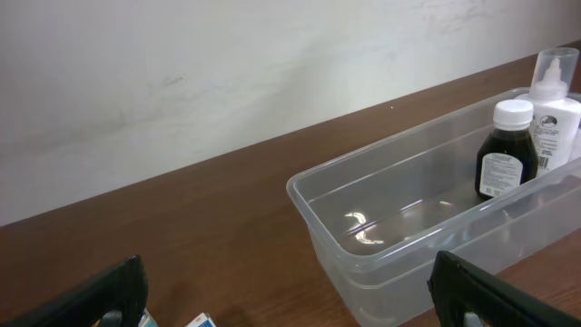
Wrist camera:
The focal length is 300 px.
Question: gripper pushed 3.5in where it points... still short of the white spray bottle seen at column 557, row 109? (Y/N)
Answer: Y

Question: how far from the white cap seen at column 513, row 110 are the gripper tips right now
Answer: It measures 0.292m.

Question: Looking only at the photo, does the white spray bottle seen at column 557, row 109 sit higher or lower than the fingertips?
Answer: The white spray bottle seen at column 557, row 109 is higher in the photo.

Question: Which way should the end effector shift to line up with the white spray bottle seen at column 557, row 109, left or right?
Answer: Hmm, right.

